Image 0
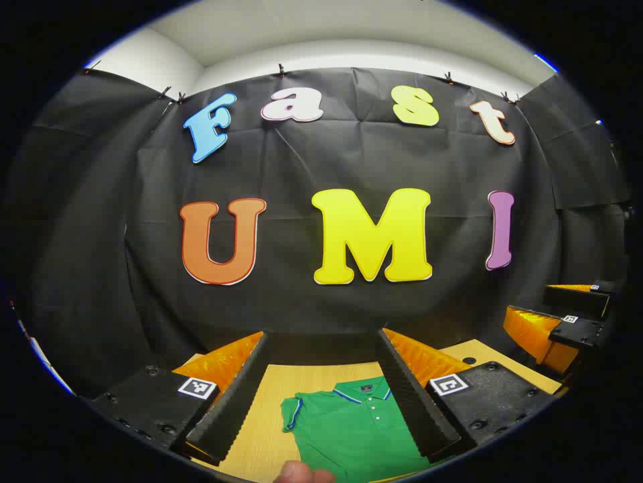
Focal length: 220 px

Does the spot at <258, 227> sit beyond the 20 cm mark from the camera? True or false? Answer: True.
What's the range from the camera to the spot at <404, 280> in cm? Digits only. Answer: 56.7
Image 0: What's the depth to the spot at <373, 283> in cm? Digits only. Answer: 57.3
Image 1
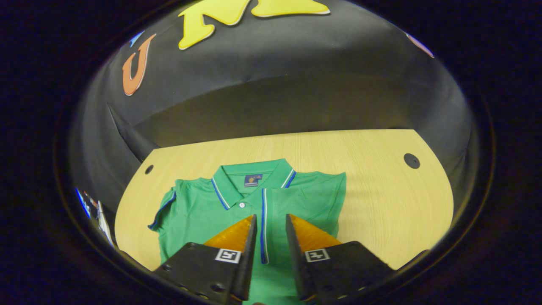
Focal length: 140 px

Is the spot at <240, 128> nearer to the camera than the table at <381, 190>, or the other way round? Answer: table at <381, 190>
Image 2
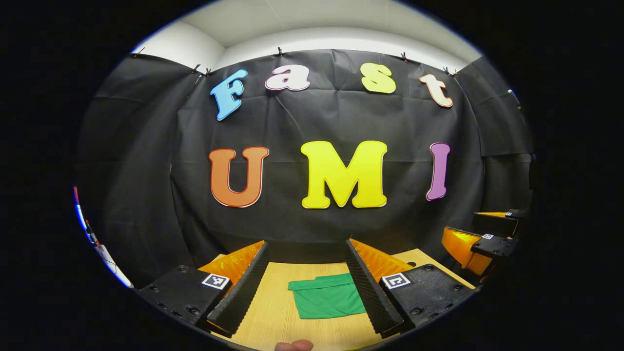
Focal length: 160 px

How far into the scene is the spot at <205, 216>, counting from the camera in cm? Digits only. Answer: 59.9
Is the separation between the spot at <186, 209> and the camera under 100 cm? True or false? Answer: True.
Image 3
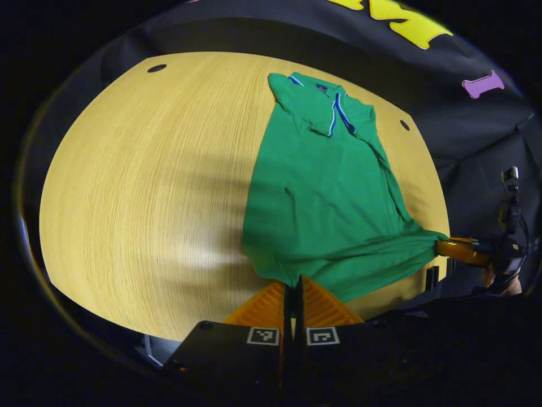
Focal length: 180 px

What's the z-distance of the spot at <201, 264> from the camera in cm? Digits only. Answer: 18.2
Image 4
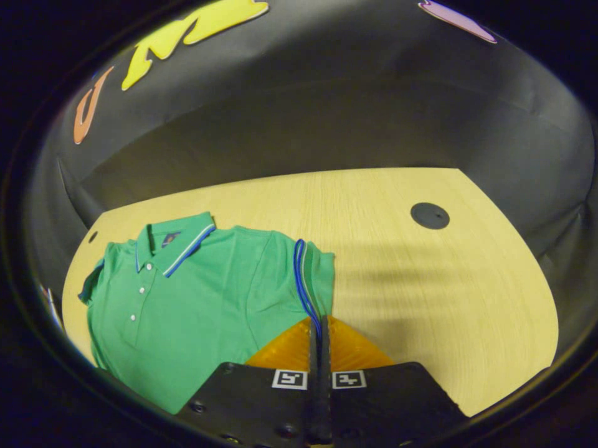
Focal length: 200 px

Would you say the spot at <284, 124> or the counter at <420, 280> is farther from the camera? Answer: spot at <284, 124>
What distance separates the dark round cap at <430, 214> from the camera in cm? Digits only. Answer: 21.6
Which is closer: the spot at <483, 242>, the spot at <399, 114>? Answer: spot at <483, 242>
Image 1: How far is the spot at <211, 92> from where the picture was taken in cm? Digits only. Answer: 25.1
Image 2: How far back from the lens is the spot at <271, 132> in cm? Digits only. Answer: 60.0
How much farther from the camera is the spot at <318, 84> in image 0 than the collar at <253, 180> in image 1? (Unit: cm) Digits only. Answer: 36.0
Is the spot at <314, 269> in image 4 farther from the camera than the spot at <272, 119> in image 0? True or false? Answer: False.
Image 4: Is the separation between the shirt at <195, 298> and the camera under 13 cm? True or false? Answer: False.
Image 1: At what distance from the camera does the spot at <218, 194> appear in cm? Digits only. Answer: 24.1
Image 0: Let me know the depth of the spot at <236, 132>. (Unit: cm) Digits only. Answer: 61.6
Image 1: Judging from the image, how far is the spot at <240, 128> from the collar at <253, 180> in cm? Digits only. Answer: 17.4
